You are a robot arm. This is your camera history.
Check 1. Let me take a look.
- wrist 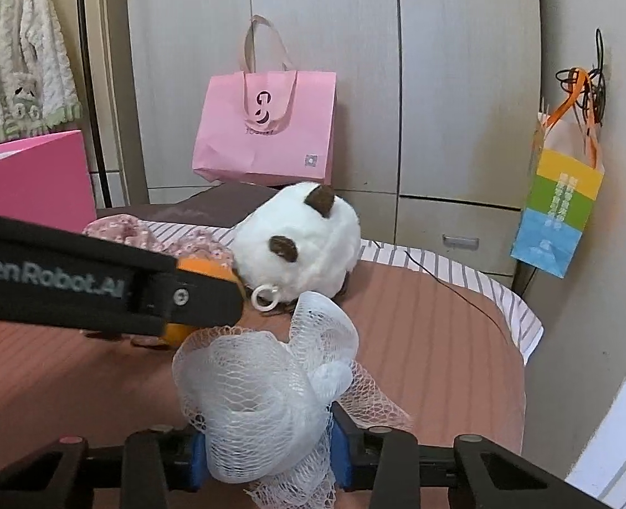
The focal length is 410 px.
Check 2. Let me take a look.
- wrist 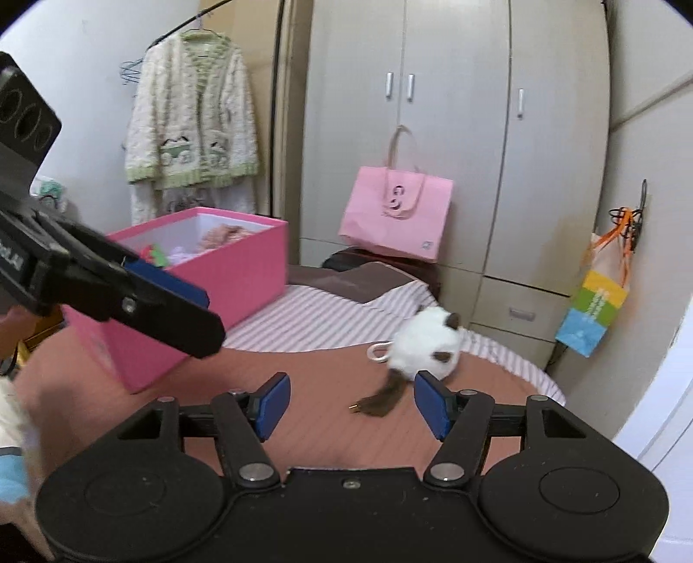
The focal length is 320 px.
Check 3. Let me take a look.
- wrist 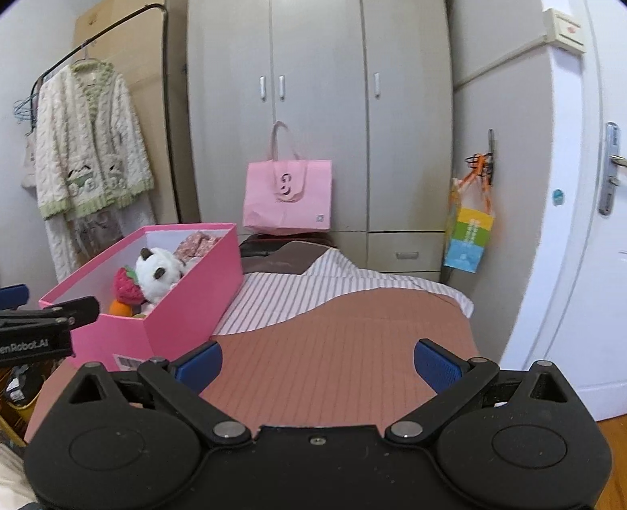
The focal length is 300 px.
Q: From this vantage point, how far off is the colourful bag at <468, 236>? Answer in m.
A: 0.763 metres
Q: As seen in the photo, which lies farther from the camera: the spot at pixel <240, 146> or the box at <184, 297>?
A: the spot at pixel <240, 146>
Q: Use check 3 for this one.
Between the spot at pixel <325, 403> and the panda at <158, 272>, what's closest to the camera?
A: the spot at pixel <325, 403>
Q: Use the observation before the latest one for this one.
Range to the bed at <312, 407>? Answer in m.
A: 0.291 metres
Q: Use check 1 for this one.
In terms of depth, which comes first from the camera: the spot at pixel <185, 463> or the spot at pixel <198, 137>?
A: the spot at pixel <185, 463>
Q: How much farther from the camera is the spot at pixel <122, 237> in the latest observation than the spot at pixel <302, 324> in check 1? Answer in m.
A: 1.277 metres
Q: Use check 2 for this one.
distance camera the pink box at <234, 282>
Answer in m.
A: 0.376 metres
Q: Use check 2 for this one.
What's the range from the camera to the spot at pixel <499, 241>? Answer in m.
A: 0.971 metres
